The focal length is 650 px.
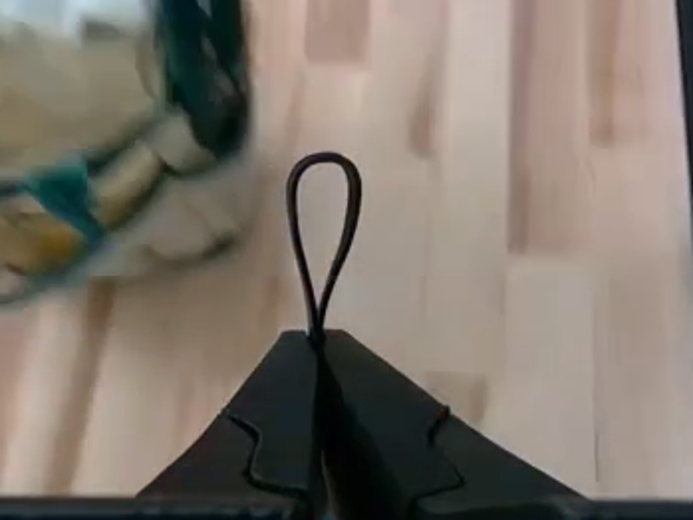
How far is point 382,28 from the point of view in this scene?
43.3 centimetres

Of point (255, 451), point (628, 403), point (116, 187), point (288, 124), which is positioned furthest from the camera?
point (288, 124)

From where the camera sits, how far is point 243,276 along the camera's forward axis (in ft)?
1.24

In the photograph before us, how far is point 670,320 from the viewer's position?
0.36 metres

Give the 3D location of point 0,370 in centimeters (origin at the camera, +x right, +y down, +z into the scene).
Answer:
(-20.7, 6.7, 35.9)

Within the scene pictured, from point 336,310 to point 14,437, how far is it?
19.9cm

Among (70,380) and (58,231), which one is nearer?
(58,231)

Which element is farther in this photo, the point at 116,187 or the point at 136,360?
the point at 136,360

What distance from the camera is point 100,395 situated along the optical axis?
1.159 ft

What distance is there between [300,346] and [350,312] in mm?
273

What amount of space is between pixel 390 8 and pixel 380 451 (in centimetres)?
41.6

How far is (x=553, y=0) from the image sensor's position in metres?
0.44

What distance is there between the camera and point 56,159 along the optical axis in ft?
1.21

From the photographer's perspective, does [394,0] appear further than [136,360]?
Yes

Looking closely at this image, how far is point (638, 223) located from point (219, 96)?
249 millimetres

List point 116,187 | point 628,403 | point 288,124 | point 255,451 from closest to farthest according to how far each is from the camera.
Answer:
point 255,451, point 116,187, point 628,403, point 288,124

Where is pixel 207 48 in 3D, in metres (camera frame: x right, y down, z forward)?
(-0.054, -0.082, 0.243)

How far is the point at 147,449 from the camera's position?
0.34m

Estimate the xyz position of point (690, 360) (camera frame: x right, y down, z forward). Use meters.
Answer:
(0.174, 0.052, 0.358)

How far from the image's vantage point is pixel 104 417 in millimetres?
349

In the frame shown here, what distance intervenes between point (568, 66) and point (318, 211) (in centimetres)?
18.0

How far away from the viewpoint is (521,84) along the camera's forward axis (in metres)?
0.41

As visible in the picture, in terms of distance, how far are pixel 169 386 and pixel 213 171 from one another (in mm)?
135
